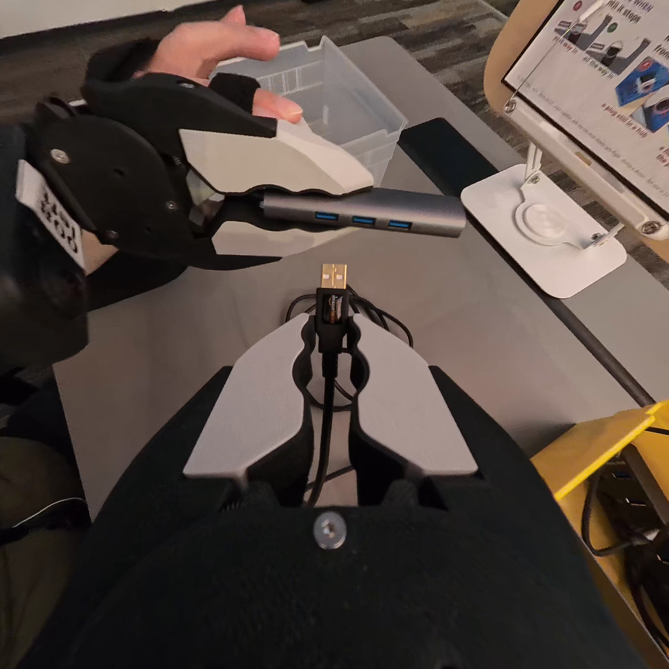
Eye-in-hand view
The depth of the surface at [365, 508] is 0.05 m.
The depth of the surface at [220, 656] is 0.04 m.
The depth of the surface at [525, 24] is 0.30 m.
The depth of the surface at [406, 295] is 0.38 m.
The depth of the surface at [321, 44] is 0.41 m.
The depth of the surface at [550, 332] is 0.37 m.
